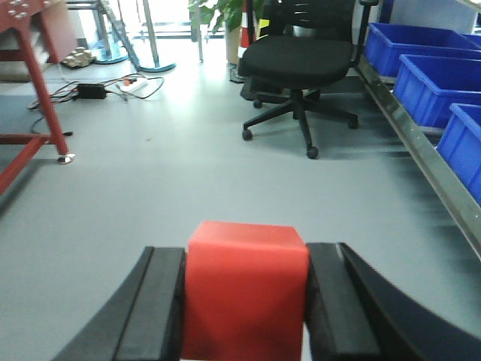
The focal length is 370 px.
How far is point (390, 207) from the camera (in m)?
1.534
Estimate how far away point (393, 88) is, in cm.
161.4
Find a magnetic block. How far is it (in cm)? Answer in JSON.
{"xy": [246, 270], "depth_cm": 9.8}
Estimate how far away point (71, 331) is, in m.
1.124
